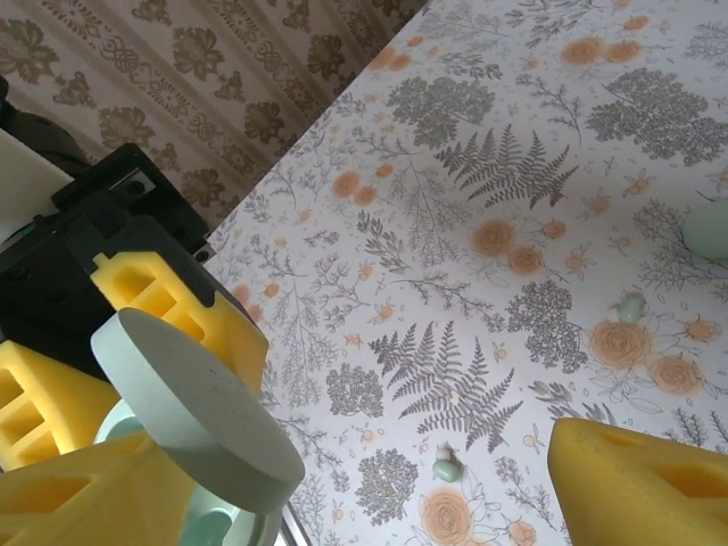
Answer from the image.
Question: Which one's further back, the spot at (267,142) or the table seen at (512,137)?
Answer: The spot at (267,142).

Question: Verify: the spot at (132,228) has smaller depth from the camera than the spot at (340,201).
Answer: Yes.

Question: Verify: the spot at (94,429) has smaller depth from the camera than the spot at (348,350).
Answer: Yes.

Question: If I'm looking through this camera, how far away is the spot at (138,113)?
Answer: Approx. 23.3 in.

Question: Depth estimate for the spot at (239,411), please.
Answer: Approx. 3.9 in.

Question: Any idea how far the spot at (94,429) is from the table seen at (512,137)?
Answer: Approx. 18.2 in.

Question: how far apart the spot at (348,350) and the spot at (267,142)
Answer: Approx. 16.3 in.

